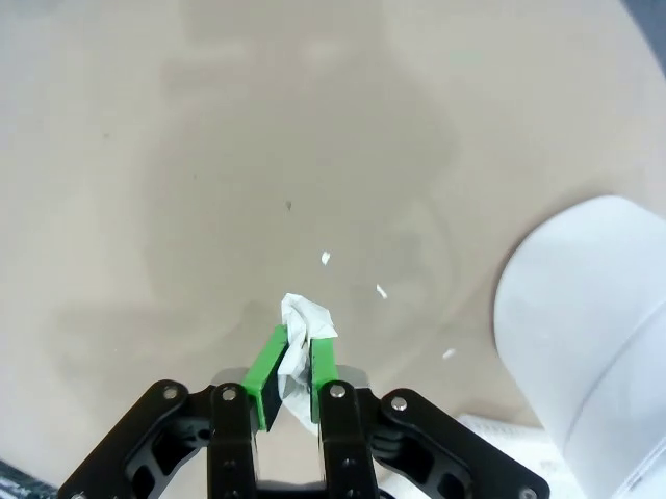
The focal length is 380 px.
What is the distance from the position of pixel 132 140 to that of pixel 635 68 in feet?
0.893

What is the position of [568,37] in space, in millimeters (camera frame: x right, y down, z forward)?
(118, -112, 141)

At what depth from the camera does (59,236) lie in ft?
0.505

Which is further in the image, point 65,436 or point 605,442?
point 65,436

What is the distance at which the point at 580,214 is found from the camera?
175 mm

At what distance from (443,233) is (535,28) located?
115 millimetres

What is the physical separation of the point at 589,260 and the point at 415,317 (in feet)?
0.328

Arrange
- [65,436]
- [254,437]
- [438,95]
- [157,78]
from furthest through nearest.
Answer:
[65,436], [438,95], [157,78], [254,437]

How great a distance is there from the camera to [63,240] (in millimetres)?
155

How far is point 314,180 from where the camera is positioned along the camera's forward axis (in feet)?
0.532

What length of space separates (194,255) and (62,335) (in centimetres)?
10.7

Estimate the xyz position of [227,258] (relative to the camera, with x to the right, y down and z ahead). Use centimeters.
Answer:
(-5.0, 0.0, 17.4)

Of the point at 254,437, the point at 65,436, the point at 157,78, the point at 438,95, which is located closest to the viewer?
the point at 254,437

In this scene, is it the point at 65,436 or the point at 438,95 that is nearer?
the point at 438,95

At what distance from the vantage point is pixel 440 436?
0.087 m

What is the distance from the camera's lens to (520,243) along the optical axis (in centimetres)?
19.6

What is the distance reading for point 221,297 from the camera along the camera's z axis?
0.605 ft

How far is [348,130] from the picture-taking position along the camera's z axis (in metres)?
0.154

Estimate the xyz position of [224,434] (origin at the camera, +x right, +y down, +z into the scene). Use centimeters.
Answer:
(-2.8, 4.5, 8.6)

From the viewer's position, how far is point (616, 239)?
0.488ft

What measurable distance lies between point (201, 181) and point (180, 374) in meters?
0.119

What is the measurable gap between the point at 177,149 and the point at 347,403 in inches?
4.73

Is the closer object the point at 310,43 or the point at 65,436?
the point at 310,43
